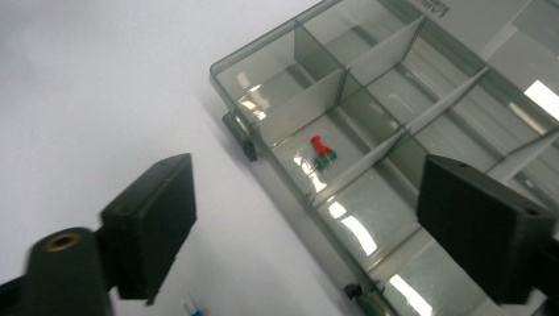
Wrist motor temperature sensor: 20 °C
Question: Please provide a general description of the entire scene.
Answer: A clear plastic organiser box with several compartments rests on a pale surface. One compartment holds a red and a green pushpin, while the others in view appear mostly empty. Dark gripper fingers intrude from the left and right, and a small blue object is partly visible at the bottom edge.

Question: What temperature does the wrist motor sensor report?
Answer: 20 °C

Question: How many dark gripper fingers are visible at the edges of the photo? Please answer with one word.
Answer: Two

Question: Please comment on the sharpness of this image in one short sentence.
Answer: The image is somewhat soft and grainy, with the nearest parts out of focus.

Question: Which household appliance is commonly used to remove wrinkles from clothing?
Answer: A clothes iron

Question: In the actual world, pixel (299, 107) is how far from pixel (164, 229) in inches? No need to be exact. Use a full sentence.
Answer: As the crow flies, pixel (299, 107) to pixel (164, 229) is 4 inches.

